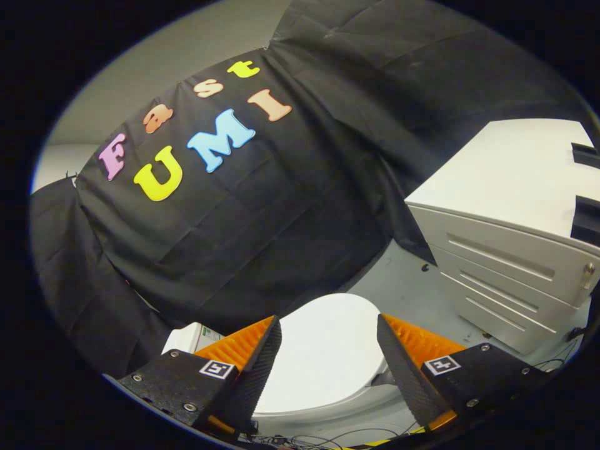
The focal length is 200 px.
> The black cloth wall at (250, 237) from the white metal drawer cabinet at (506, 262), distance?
Approx. 108.6 cm
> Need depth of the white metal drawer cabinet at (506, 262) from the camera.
Approx. 16.9 cm
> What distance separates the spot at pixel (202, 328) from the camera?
Approx. 50.5 cm
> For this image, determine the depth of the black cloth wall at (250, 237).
Approx. 110.2 cm
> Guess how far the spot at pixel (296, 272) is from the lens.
Approx. 114.9 cm
